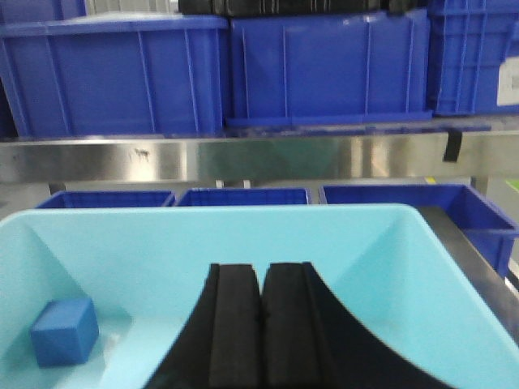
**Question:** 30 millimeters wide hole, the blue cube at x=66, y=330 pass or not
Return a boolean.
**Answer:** false

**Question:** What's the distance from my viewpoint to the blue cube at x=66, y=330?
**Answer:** ~29.2 centimeters

